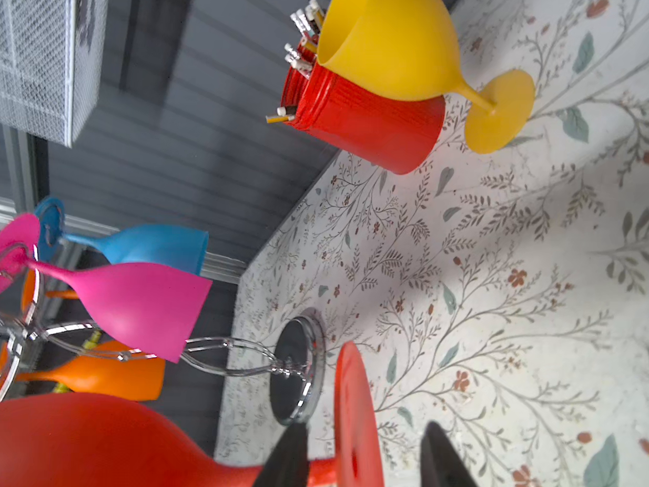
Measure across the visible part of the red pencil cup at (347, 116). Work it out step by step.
Actual size ≈ 18.0 cm
Endpoints: (282, 99), (436, 139)
Size in pixels = √((436 - 282)² + (139 - 99)²) = 159 px
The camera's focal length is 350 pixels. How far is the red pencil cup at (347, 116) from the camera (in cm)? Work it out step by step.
Distance from the camera = focal length × actual size / size in pixels = 350 × 18.0 / 159 = 39.6 cm
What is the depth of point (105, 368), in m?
0.45
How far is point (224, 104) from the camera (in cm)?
58.1
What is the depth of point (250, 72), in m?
0.54
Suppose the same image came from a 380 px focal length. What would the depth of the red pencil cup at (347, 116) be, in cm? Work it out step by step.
Distance from the camera = focal length × actual size / size in pixels = 380 × 18.0 / 159 = 43.0 cm
